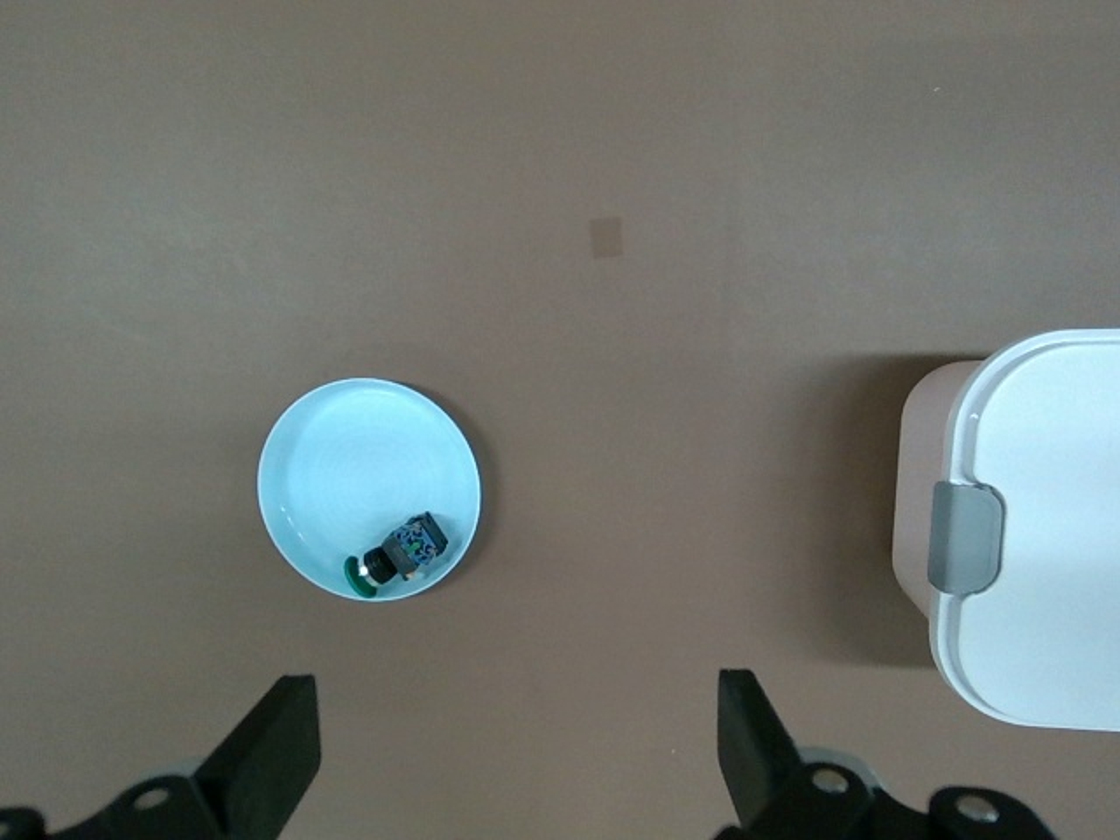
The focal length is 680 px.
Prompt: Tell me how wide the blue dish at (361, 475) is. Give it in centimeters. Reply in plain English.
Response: Approximately 18.8 centimeters.

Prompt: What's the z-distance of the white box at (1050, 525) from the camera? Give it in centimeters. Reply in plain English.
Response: Approximately 38.0 centimeters.

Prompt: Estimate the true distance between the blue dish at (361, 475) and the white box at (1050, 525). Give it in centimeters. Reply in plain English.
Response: Straight line: 48.2 centimeters.

